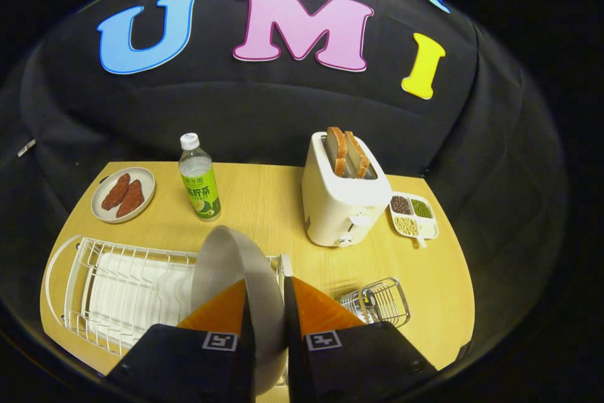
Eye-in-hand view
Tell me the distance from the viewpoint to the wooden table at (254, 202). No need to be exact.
The depth is 47 cm.
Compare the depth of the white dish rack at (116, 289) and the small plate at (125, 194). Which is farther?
The small plate.
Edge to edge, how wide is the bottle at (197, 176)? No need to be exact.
Maybe 6 cm.
